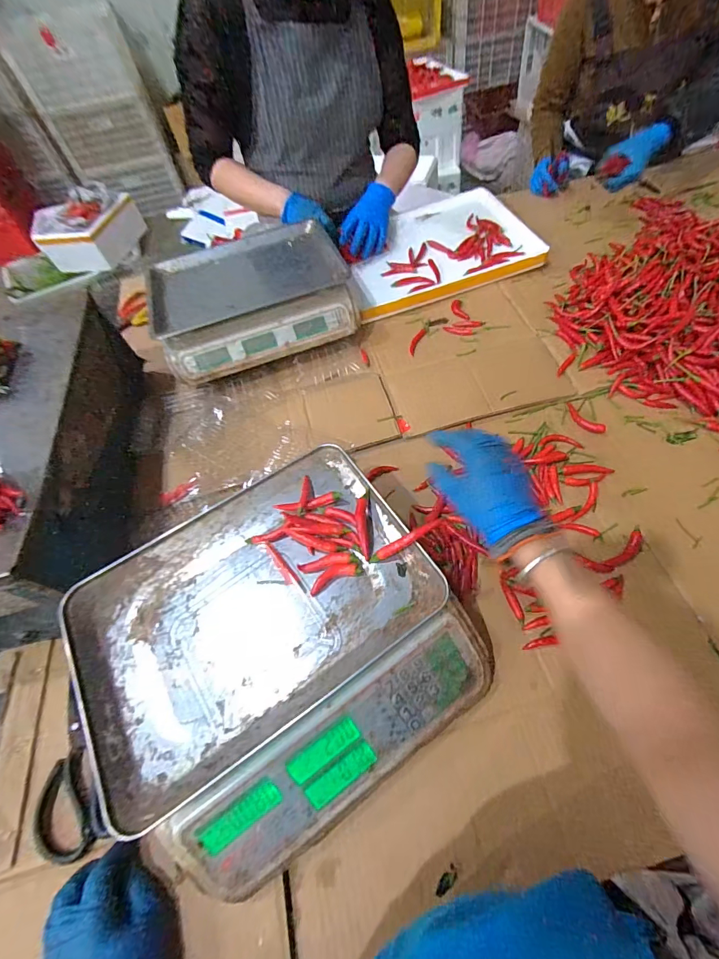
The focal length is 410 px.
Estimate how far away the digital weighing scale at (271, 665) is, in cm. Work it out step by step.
Edges: (103, 827), (436, 564)
True size ≈ 44.9 cm
Size in pixels = sqrt((436 - 103)^2 + (827 - 564)^2) = 424 px
Depth = focal length * true size / size in pixels = 410 * 44.9 / 424 = 43.4 cm
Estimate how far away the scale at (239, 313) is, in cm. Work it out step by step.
Edges: (151, 335), (349, 268)
True size ≈ 39.7 cm
Size in pixels = sqrt((349 - 151)^2 + (335 - 268)^2) = 209 px
Depth = focal length * true size / size in pixels = 410 * 39.7 / 209 = 77.9 cm
